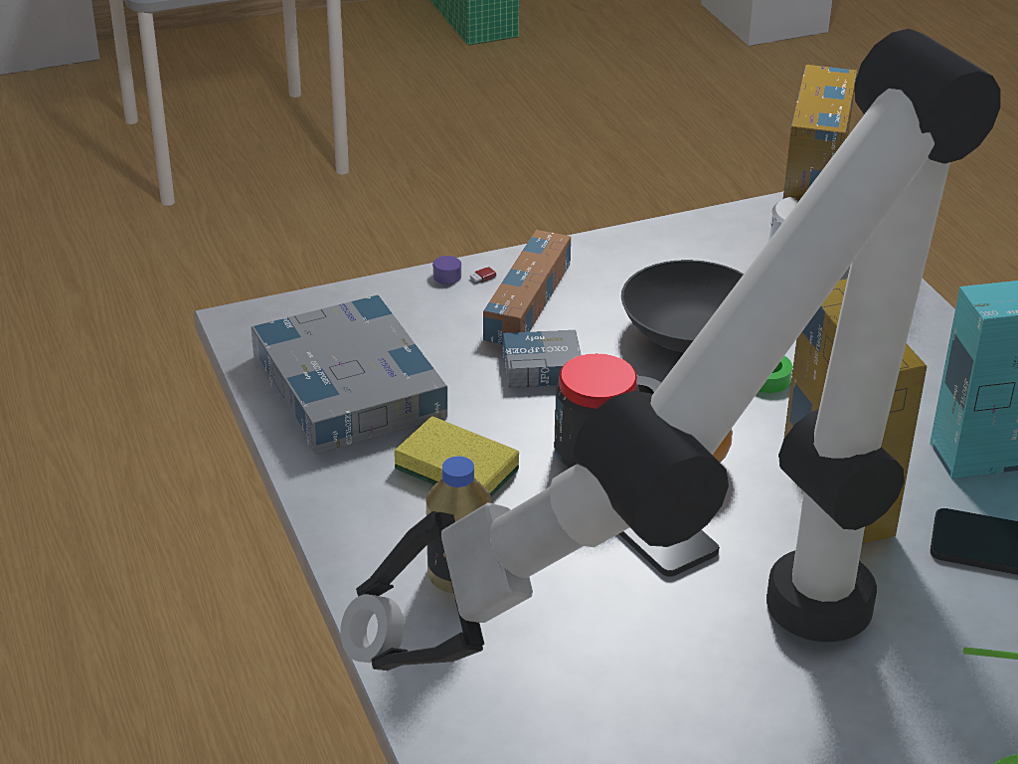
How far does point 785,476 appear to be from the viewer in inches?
72.61

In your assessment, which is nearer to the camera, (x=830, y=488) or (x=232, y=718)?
(x=830, y=488)

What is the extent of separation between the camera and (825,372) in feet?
5.699

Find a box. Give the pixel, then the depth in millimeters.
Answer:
(538, 356), 1967 millimeters

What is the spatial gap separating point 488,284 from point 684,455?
3.151 feet

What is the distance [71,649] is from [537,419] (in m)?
1.064

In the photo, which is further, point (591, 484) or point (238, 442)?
point (238, 442)

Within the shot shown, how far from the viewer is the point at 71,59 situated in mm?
4198

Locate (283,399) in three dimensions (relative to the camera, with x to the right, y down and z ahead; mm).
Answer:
(-245, 19, 1927)

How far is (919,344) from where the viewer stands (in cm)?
203.8

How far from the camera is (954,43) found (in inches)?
171.12

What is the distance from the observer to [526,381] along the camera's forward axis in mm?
1960

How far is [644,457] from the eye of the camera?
120.4 centimetres

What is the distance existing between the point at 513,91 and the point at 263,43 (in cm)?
65.4

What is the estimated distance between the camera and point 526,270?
2.082 metres

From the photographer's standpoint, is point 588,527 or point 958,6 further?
point 958,6

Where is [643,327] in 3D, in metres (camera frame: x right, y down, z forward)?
(0.151, -0.061, 1.981)

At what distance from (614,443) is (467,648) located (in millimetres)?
211
